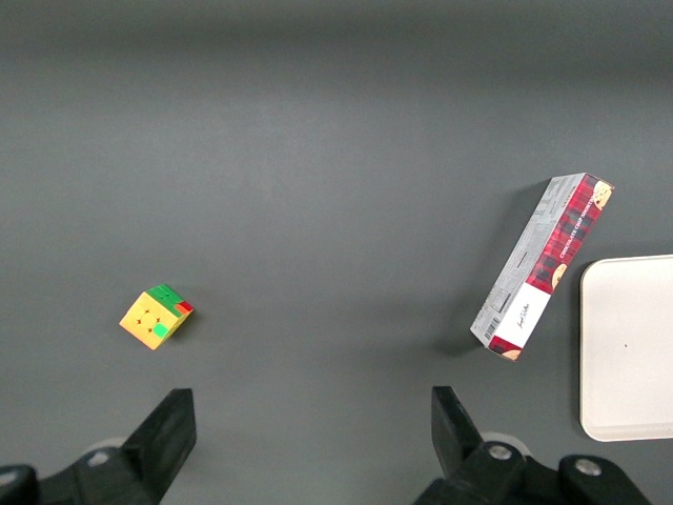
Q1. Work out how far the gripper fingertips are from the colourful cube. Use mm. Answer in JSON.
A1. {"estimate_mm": 428}

